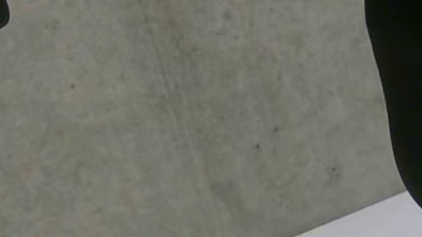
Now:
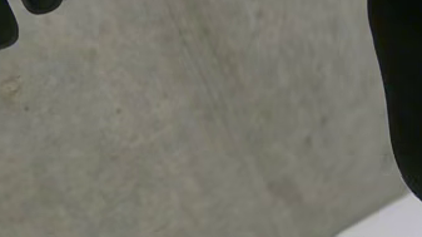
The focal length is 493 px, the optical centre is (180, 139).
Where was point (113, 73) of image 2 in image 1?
[72, 47]
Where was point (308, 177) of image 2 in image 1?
[252, 183]
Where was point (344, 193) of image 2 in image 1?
[286, 205]
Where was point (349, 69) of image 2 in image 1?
[308, 84]
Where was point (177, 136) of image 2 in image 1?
[127, 120]
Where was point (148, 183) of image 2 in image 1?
[91, 163]
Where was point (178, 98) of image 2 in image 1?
[134, 83]
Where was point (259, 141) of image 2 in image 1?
[209, 139]
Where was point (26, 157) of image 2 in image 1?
out of view
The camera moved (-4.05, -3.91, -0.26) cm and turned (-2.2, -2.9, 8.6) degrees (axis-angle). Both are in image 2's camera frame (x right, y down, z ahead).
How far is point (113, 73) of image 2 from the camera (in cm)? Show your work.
In image 1: (72, 47)
Lens distortion: small
Without the rotation = (72, 47) rotated by (2.2, 2.9, -8.6) degrees = (83, 44)
Shift in x = 83 - 113 = -30 px
Pixels from centre = 83 - 180 = -97 px
Depth = (focal length * move right - pixels from centre * move ahead) / shift = (493 * (-4.05) - (-97) * (-0.26)) / (-30) = (-1996.65 - 25.22) / (-30) = -2021.87 / (-30) = 67.4 cm
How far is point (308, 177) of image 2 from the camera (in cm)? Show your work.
In image 1: (252, 183)
Lens distortion: small
Without the rotation = (252, 183) rotated by (2.2, 2.9, -8.6) degrees = (282, 151)
Shift in x = 282 - 308 = -26 px
Pixels from centre = 282 - 180 = 102 px
Depth = (focal length * move right - pixels from centre * move ahead) / shift = (493 * (-4.05) - 102 * (-0.26)) / (-26) = (-1996.65 - (-26.52)) / (-26) = -1970.13 / (-26) = 75.8 cm
